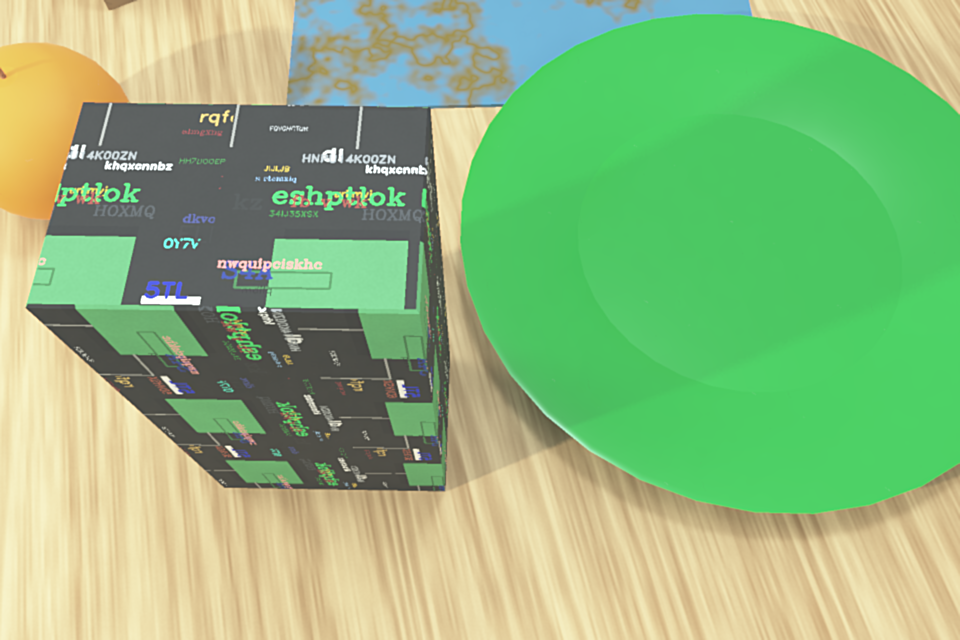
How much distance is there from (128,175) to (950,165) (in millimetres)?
376

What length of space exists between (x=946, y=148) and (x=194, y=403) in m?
0.370

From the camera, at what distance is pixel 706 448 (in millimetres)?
346

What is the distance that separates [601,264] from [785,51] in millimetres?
160

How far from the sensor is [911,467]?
33.9 centimetres

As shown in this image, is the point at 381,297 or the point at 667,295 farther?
the point at 667,295

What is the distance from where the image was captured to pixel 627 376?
36.4 centimetres

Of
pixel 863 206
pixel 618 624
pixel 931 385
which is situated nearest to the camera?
pixel 618 624

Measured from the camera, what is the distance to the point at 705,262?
39.5 centimetres

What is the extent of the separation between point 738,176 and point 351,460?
240 millimetres

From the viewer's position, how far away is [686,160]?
420 millimetres

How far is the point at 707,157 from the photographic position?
421 mm

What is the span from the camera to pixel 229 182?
0.699ft

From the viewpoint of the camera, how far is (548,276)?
0.385 meters

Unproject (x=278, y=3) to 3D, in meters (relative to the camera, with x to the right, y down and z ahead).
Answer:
(-0.115, -0.180, 0.474)

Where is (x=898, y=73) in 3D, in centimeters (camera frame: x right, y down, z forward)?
(21.5, -12.6, 42.7)

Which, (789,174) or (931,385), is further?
(789,174)
